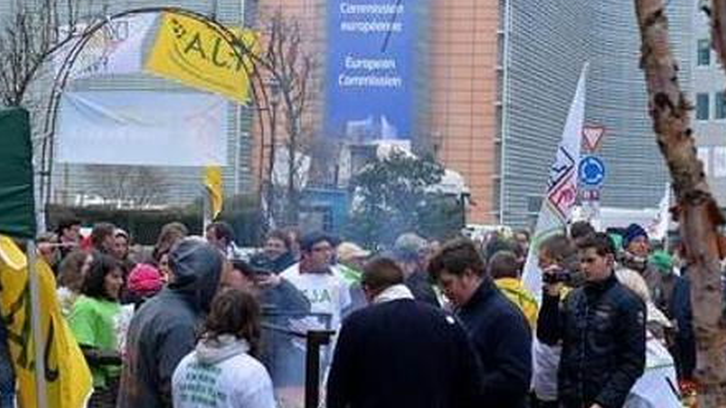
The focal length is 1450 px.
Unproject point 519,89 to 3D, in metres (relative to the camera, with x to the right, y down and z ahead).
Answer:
(7.09, -5.19, 65.51)

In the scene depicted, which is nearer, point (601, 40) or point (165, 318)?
point (165, 318)

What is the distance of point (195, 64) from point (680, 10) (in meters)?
5.60

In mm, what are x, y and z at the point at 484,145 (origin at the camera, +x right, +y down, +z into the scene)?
(5491, -2634, 65176)

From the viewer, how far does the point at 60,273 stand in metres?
10.3

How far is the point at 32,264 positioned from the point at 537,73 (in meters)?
59.5

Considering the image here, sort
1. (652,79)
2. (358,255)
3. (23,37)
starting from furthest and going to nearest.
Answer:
(23,37) > (358,255) > (652,79)

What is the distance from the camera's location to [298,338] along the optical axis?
7.94 m

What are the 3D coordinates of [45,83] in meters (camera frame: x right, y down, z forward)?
(-10.44, -3.98, 47.63)

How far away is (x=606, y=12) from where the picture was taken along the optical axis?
2546 centimetres

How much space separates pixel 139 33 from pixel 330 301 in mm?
6767

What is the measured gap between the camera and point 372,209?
128ft

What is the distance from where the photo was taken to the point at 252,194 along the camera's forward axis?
46067mm

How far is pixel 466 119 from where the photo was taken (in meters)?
63.6

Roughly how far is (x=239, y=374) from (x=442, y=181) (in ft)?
119

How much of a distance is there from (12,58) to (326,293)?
28.6 meters

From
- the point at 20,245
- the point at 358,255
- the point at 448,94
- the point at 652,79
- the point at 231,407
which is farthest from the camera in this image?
the point at 448,94

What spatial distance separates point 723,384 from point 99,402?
5646 millimetres

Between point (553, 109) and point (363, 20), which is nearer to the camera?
point (363, 20)

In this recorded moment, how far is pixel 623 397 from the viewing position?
26.0ft

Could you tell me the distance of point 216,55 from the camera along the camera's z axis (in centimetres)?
1709

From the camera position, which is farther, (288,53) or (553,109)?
(553,109)

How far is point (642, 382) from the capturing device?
8.21 meters
